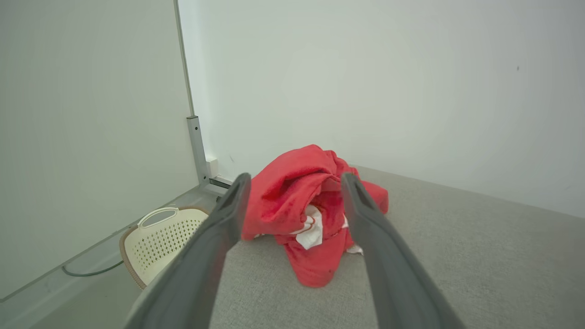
Query: Tell me if the point at x=432, y=105 is farther away than the point at x=236, y=11.
1: Yes
2: No
Result: 2
Query: How far is the point at x=382, y=307 from where the picture was taken?
1: 26 millimeters
2: 40 millimeters
3: 62 millimeters
Result: 3
Query: The point at x=382, y=307 from the point at x=387, y=87, distance?
1: 643 millimeters
2: 454 millimeters
3: 910 millimeters
Result: 1
Query: Length of the straight line joining the point at x=236, y=11 and the point at x=232, y=291?
1: 847 millimeters
2: 530 millimeters
Result: 1
Query: At what distance from the camera does the point at x=232, y=291 appear?
1: 513 millimeters
2: 253 millimeters
3: 1038 millimeters
Result: 2
